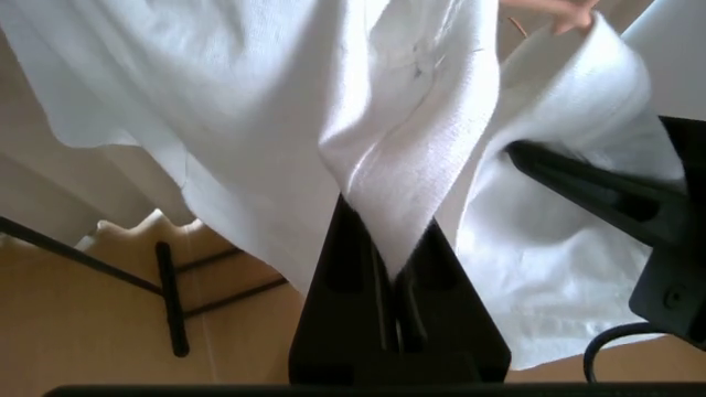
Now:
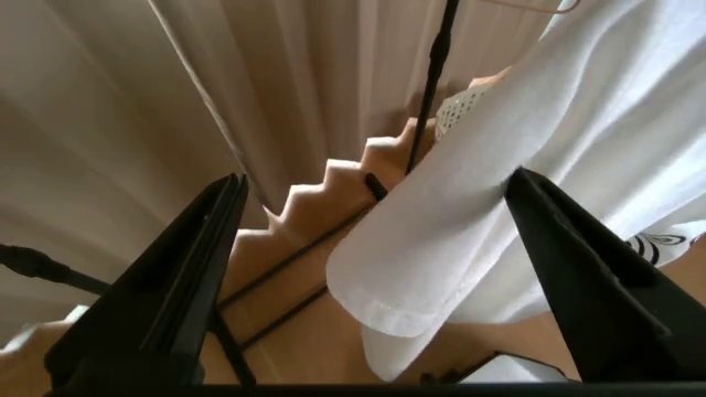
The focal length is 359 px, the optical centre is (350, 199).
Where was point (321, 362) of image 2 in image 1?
[254, 351]
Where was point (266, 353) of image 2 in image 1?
[206, 328]
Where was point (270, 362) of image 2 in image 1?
[207, 337]
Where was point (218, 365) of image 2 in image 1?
[159, 326]
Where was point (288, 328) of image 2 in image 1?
[233, 309]
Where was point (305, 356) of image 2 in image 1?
[240, 341]
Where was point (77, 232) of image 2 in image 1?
[44, 169]
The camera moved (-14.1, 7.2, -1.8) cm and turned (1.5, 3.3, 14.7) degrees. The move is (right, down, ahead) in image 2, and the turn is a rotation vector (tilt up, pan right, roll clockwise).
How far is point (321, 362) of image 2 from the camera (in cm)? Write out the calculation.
In image 1: (254, 351)
Lens distortion: small
With the camera's turn undone = (254, 351) rotated by (-1.5, -3.3, -14.7) degrees = (275, 387)
Parallax in x = 275 - 321 = -46 px
Pixels from centre = 275 - 350 = -75 px
Depth = (focal length × move right - pixels from centre × move ahead) / parallax = (359 × (-14.1) - (-75) × (-1.8)) / (-46) = (-5061.9 - 135) / (-46) = -5196.9 / (-46) = 113.0 cm
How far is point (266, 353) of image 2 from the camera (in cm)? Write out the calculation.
In image 1: (206, 328)
Lens distortion: small
With the camera's turn undone = (206, 328) rotated by (-1.5, -3.3, -14.7) degrees = (220, 378)
Parallax in x = 220 - 266 = -46 px
Pixels from centre = 220 - 350 = -130 px
Depth = (focal length × move right - pixels from centre × move ahead) / parallax = (359 × (-14.1) - (-130) × (-1.8)) / (-46) = (-5061.9 - 234) / (-46) = -5295.9 / (-46) = 115.1 cm
